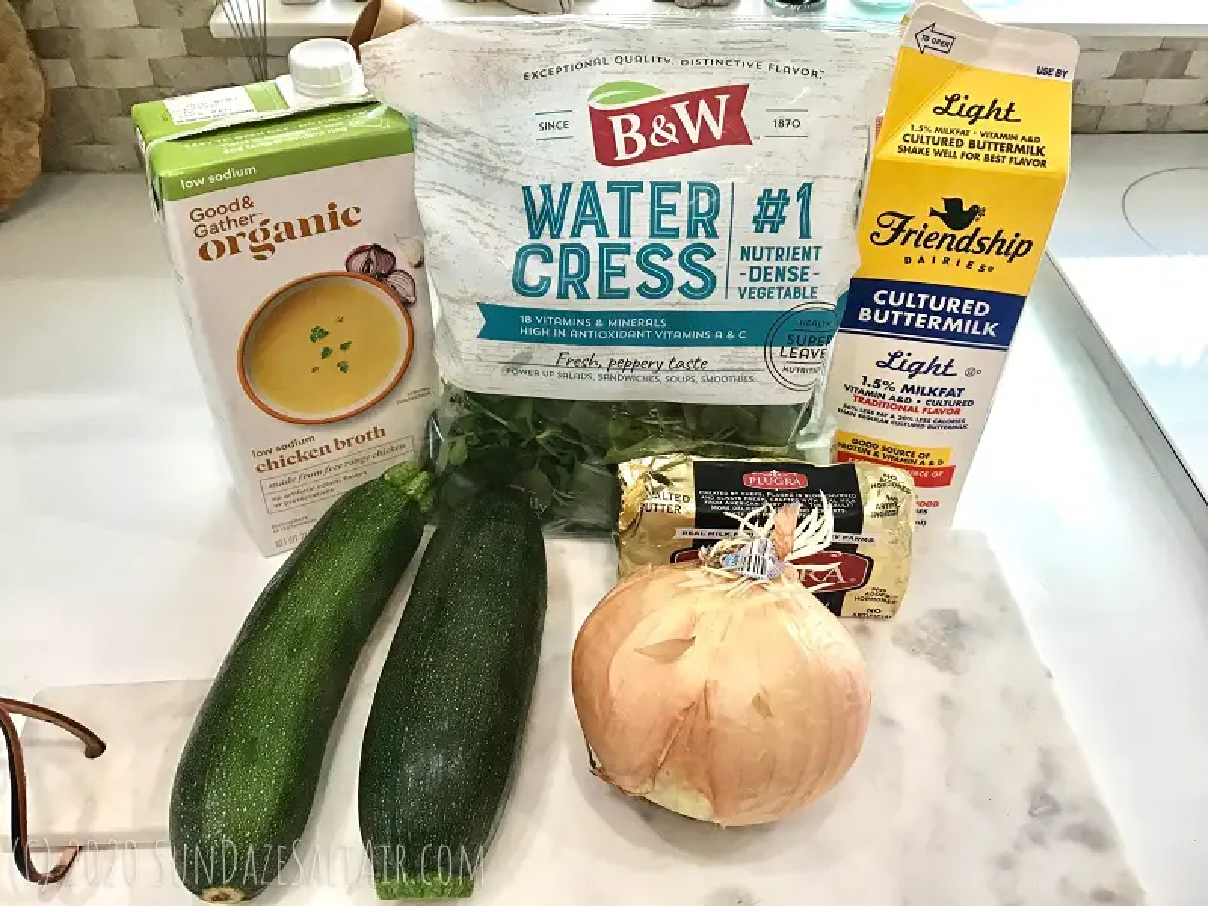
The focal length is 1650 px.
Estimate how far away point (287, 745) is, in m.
0.637
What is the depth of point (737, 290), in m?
0.688
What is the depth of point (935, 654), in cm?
71.5
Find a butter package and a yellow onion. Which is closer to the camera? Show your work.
Butter package: pixel (748, 485), depth: about 69.6 cm
Yellow onion: pixel (719, 692), depth: about 60.6 cm
Depths: 60.6 < 69.6
Closer to the camera: yellow onion
